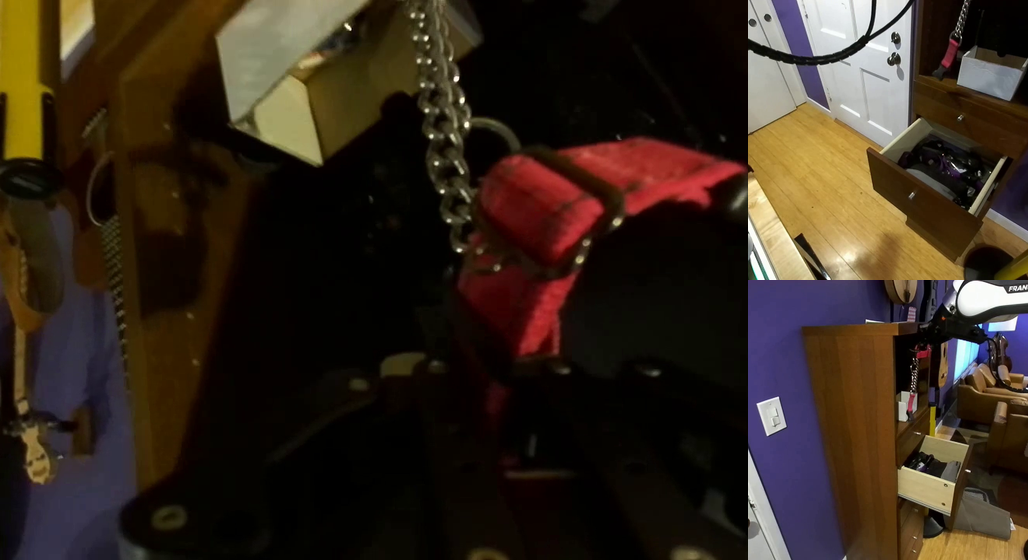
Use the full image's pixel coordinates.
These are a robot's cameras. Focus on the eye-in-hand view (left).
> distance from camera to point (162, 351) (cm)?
33.7
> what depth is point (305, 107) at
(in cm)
42.9
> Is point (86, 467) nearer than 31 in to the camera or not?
no
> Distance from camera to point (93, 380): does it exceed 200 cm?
no
